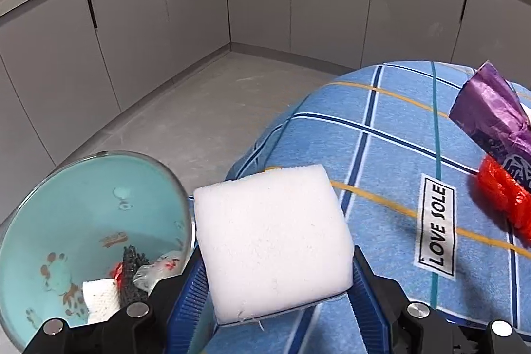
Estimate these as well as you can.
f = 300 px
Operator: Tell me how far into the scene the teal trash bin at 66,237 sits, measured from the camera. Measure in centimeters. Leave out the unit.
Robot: 29.6
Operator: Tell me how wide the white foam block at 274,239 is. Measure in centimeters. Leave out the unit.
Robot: 5.4
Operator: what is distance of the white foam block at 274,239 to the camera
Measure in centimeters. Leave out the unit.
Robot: 10.5
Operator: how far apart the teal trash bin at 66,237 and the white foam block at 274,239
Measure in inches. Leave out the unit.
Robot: 12.7
